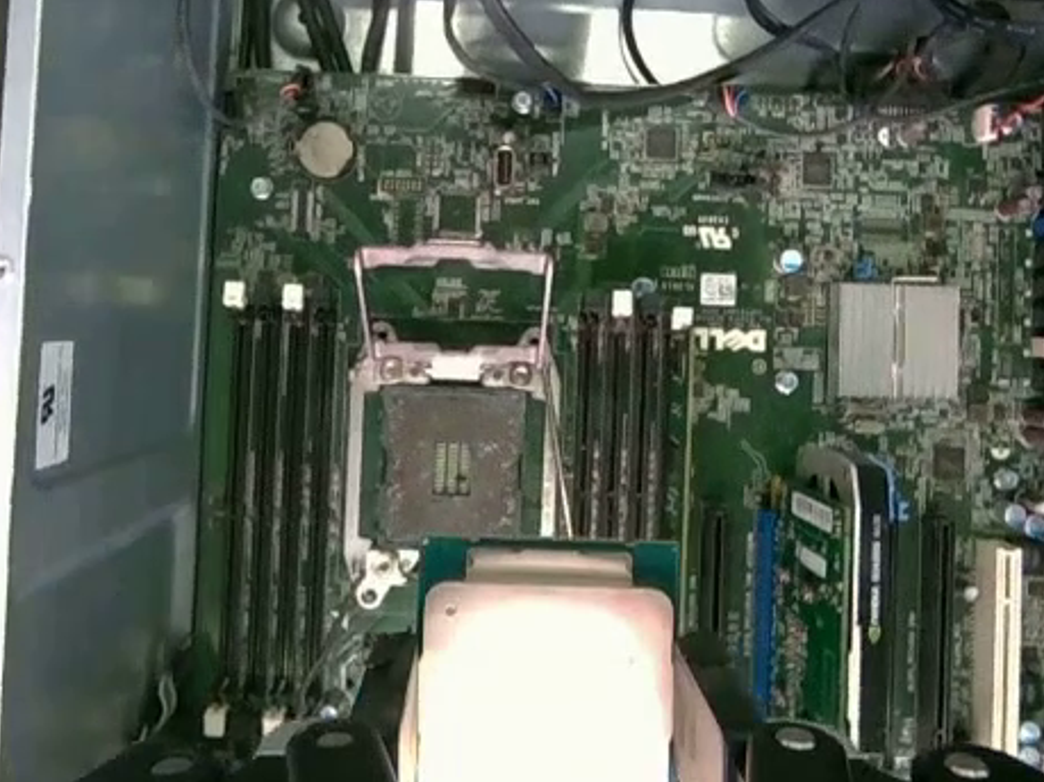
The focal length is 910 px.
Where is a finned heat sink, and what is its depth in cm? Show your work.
Location: (897, 337)
Edges: (833, 339), (958, 339)
Size in the image = 958 − 833 = 125 px
Physical size ≈ 4.5 cm
Distance = focal length × physical size / size in the image = 910 × 4.5 / 125 = 32.8 cm
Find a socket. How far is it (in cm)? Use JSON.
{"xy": [456, 448], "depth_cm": 32.5}
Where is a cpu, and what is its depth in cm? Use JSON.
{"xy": [542, 699], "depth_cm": 14.7}
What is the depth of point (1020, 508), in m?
0.322
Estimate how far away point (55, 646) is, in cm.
22.5
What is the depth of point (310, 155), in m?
0.326
